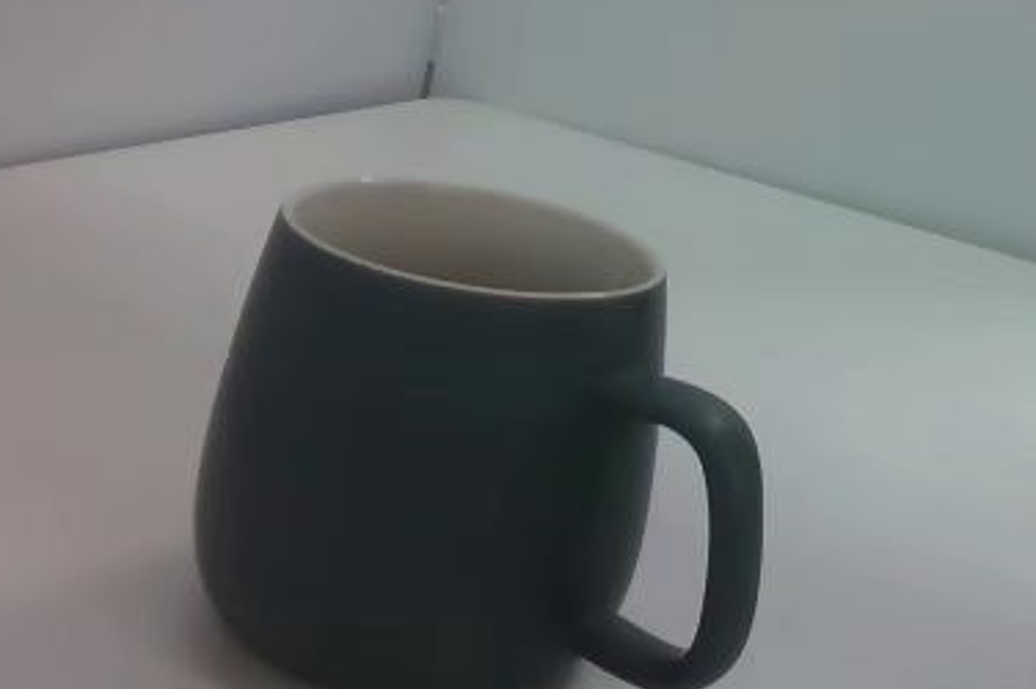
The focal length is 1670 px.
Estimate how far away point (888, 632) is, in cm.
40.7
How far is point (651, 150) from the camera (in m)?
0.925
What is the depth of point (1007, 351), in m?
0.673
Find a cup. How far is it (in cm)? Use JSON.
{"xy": [442, 406], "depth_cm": 31.5}
